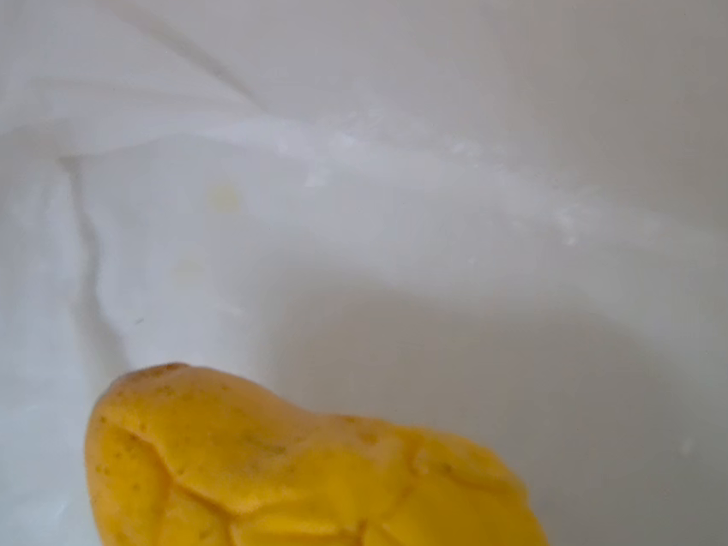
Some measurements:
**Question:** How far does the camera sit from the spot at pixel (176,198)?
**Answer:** 16 cm.

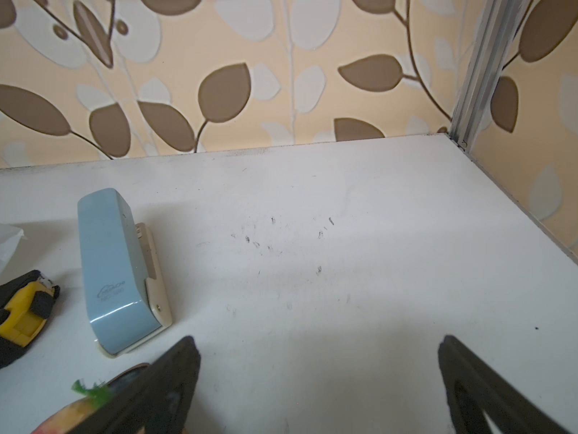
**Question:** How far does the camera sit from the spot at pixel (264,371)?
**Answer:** 18 cm.

